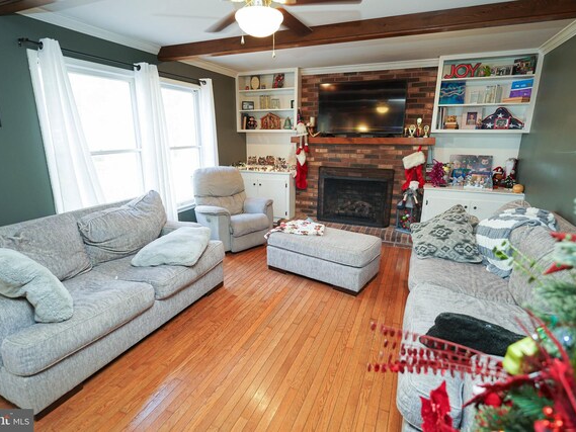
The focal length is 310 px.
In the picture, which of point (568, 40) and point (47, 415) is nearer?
point (47, 415)

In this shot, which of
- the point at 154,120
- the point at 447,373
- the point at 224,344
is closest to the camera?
the point at 447,373

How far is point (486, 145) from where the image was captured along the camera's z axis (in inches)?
159

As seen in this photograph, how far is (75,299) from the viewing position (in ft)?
6.18

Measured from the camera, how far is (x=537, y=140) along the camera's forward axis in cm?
326

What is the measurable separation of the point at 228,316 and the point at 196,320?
0.25m

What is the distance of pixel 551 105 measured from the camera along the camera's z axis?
9.80ft

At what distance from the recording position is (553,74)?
120 inches

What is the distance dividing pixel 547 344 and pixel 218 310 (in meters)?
2.39

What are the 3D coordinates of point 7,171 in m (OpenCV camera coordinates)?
(-2.21, -0.35, 2.41)

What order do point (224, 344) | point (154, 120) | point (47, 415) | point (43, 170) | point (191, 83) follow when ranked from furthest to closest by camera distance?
1. point (191, 83)
2. point (154, 120)
3. point (43, 170)
4. point (224, 344)
5. point (47, 415)

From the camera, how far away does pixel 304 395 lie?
1755 mm

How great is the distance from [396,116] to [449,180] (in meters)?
1.15

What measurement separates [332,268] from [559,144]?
7.51ft

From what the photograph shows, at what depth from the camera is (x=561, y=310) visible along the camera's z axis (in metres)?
0.42

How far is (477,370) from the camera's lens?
0.52 m

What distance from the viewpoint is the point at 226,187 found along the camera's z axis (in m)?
4.15

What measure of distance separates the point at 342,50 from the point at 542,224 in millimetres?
2691

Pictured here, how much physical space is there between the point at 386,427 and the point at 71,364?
1.71m

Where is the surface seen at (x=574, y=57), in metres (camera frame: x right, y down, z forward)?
(2.47, -1.37, 2.65)

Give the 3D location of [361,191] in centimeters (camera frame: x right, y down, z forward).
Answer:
(115, -38, 476)

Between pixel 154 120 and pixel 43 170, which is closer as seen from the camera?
pixel 43 170
